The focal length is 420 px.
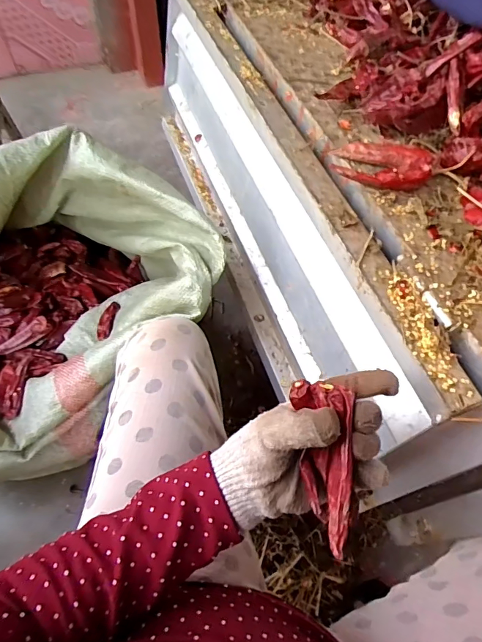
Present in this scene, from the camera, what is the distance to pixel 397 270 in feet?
1.358

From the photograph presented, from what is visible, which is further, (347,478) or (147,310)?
(147,310)

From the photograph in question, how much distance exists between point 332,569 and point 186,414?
48.3cm

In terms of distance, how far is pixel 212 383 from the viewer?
0.534 meters

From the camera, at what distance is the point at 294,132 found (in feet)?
1.730

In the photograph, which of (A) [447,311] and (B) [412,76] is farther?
(B) [412,76]

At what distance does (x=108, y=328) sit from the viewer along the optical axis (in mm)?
780

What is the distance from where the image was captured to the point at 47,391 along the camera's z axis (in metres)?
0.739

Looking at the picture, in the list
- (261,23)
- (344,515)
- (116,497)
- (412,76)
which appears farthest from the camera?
(261,23)

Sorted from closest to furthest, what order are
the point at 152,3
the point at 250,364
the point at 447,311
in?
1. the point at 447,311
2. the point at 250,364
3. the point at 152,3

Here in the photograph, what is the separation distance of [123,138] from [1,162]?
96.3 cm

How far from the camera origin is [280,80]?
23.18 inches

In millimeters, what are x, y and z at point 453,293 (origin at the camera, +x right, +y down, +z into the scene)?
(196, -25, 393)

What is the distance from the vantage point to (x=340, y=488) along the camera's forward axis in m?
0.295

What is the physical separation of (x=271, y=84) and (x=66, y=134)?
337 mm

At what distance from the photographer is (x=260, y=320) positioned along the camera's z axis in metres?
0.704

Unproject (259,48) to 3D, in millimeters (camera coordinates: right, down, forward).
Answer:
(28, -409, 632)

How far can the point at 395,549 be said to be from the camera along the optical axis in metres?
0.834

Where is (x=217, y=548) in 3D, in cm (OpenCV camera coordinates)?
(-1.9, 17.7, 32.7)

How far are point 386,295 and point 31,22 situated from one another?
1921 mm

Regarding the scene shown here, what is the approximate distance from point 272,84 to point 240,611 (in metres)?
0.629

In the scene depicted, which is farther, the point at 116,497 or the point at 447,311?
the point at 116,497

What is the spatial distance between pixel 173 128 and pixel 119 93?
3.039ft
